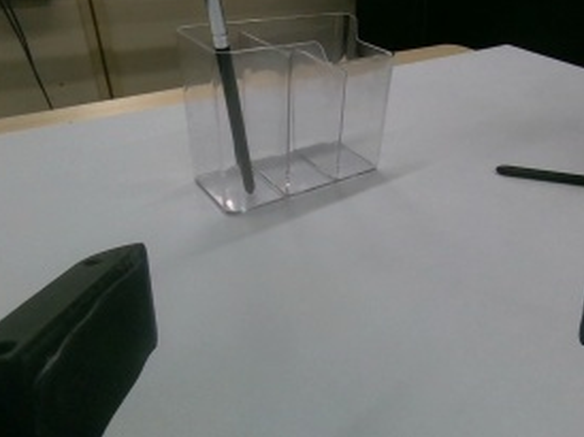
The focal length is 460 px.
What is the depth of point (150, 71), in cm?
146.8
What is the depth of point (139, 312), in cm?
8.5
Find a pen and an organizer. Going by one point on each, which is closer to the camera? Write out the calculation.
Pen: at (574, 180), depth ≈ 34.9 cm
Organizer: at (314, 75), depth ≈ 27.1 cm
Depths: 27.1 < 34.9
Closer to the camera: organizer
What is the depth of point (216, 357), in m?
0.204
